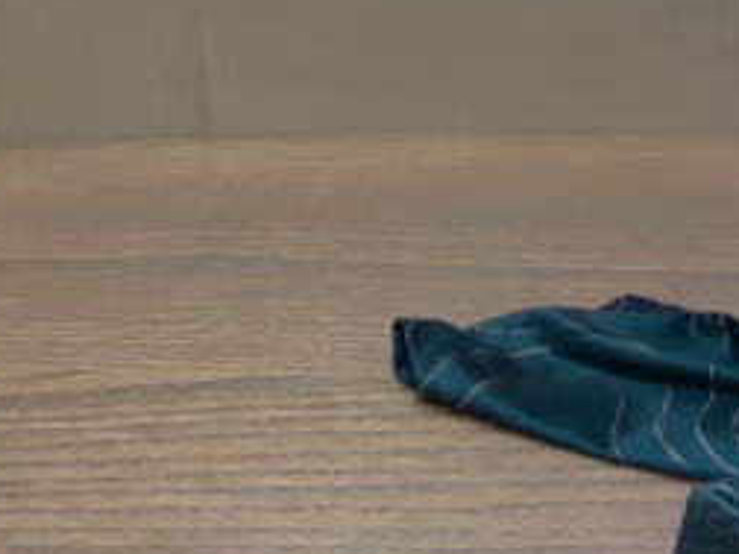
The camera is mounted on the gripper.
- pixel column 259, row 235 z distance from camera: 51.6 centimeters
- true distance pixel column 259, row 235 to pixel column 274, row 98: 13.7 centimeters
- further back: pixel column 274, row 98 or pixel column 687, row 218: Pixel column 274, row 98
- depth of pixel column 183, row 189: 56.6 centimeters
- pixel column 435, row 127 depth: 62.7 centimeters
